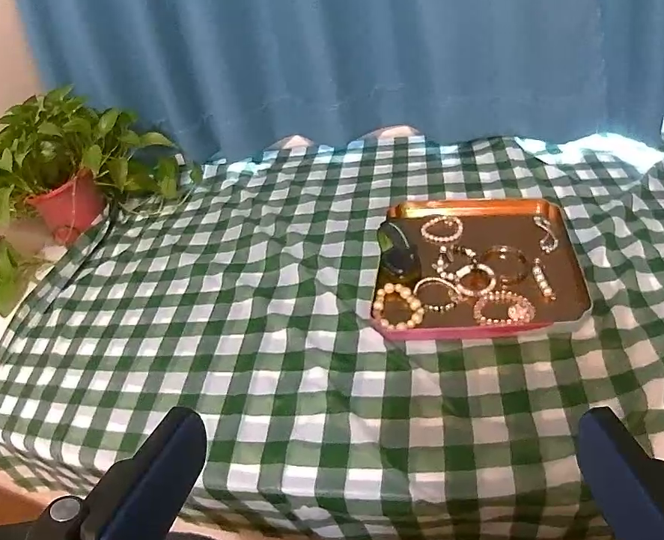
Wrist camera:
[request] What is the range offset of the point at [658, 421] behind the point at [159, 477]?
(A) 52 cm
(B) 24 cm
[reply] (B) 24 cm
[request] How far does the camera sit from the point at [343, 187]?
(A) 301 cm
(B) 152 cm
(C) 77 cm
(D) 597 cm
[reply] (C) 77 cm
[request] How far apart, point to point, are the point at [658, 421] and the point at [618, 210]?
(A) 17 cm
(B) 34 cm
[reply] (B) 34 cm
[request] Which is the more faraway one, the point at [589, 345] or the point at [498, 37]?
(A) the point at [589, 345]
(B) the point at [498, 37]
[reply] (B) the point at [498, 37]
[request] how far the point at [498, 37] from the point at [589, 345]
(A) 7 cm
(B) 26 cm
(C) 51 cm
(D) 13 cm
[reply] (C) 51 cm
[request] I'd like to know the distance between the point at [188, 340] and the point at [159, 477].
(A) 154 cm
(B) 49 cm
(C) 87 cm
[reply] (B) 49 cm
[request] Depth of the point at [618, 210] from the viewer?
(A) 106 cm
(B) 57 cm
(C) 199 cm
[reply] (B) 57 cm
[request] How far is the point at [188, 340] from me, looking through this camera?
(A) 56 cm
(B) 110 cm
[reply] (A) 56 cm
